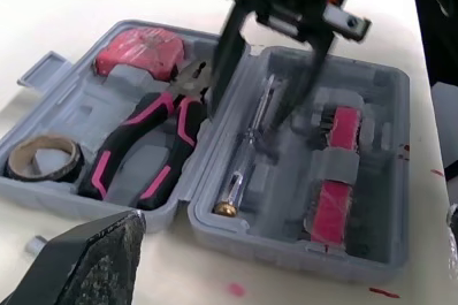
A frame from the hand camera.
- In this image, which is closer: the tape roll or the tool case?
- In this photo, of the tape roll and the tool case, the one closer to the camera is the tape roll.
- What width must the gripper clear to close on the tape roll?
- The breadth of the tape roll is about 0.042 metres.
